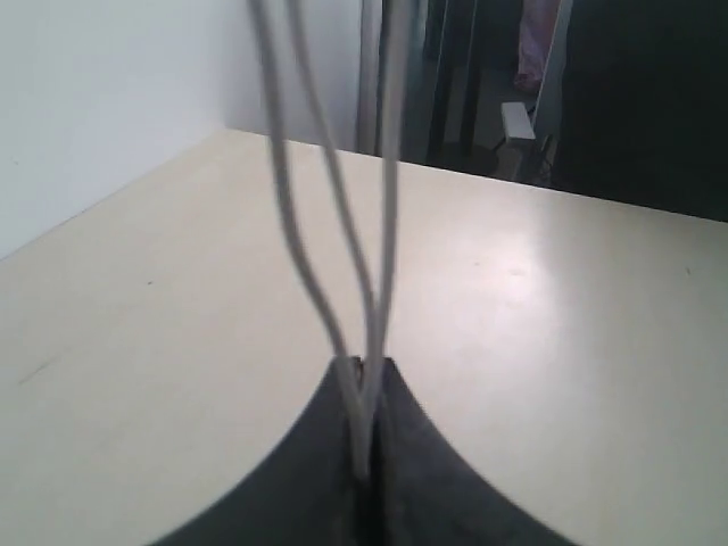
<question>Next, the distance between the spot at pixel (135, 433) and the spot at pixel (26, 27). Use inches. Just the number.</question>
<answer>14.5</answer>
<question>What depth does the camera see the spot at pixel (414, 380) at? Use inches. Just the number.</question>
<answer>16.5</answer>
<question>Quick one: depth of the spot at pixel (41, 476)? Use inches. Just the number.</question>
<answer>13.3</answer>
